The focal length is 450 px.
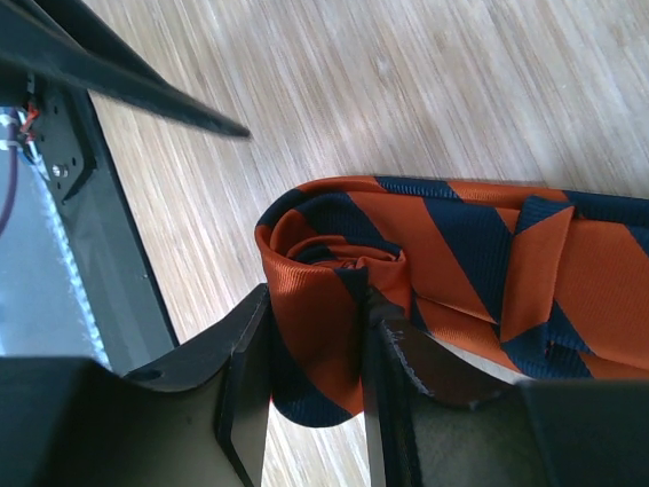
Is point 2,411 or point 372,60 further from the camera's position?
point 372,60

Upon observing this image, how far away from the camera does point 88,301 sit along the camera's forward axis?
0.368 m

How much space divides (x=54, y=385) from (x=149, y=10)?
0.812 ft

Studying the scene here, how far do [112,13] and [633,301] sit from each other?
11.39 inches

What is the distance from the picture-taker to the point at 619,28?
0.345 feet

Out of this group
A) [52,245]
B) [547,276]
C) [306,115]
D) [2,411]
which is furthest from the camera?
[52,245]

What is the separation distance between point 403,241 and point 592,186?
5.6cm

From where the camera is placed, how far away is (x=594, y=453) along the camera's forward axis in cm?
3.1

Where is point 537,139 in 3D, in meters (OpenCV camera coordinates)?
(0.059, -0.029, 0.122)

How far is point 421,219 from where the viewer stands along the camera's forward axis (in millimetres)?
142

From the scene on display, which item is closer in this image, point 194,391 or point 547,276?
point 194,391

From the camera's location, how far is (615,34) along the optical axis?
0.106 metres

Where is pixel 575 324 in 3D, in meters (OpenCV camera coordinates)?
(0.067, 0.022, 0.119)

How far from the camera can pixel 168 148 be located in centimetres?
24.6

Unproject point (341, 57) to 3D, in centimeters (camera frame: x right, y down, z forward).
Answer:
(0.6, -6.6, 15.9)

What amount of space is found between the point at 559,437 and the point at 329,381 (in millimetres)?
97

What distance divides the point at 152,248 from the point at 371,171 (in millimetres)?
176

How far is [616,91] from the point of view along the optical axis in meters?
0.108

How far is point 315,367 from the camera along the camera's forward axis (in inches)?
4.95

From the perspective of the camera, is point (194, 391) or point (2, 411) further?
point (194, 391)

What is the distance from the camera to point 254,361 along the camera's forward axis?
0.106m

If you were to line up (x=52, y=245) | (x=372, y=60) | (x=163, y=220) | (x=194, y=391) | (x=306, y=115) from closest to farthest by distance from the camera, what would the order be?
(x=194, y=391), (x=372, y=60), (x=306, y=115), (x=163, y=220), (x=52, y=245)

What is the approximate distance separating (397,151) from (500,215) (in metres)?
0.043
